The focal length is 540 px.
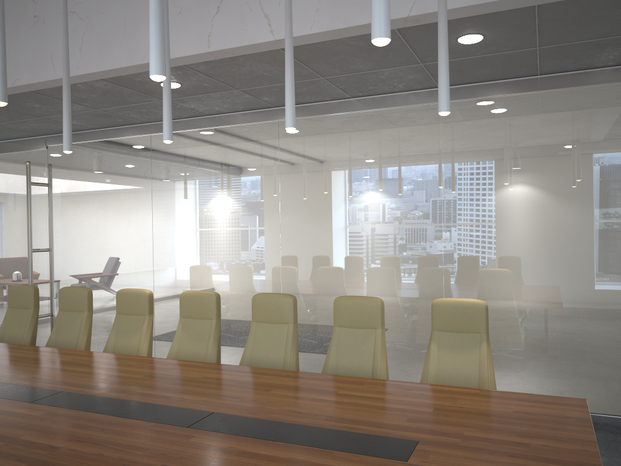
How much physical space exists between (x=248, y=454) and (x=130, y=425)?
0.82 metres

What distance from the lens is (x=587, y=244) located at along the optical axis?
17.6ft

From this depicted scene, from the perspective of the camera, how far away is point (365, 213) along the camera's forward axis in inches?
247

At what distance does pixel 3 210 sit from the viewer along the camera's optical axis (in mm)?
8732

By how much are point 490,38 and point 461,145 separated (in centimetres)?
159

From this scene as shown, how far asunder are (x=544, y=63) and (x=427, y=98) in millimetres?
1264

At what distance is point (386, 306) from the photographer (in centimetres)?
619

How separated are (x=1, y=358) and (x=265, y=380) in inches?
99.5

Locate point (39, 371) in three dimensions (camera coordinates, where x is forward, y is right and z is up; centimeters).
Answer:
(421, -212, -109)

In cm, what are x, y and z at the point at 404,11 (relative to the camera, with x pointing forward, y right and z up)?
(389, 68, 160)

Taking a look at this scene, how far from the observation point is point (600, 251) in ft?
17.4

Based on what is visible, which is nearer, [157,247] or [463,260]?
[463,260]

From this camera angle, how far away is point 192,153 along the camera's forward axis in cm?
724

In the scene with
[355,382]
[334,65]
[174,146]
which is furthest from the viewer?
[174,146]

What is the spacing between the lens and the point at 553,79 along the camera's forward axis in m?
5.44

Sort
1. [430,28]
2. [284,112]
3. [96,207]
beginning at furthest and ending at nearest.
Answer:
[96,207], [284,112], [430,28]

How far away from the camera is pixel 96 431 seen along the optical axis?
2904mm

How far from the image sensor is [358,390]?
3.57 metres

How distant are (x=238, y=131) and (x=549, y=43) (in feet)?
12.5

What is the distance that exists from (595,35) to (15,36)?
17.9ft

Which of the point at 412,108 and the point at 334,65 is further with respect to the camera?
the point at 412,108

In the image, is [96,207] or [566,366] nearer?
[566,366]

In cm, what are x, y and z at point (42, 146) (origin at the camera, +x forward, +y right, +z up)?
(833, -415, 134)
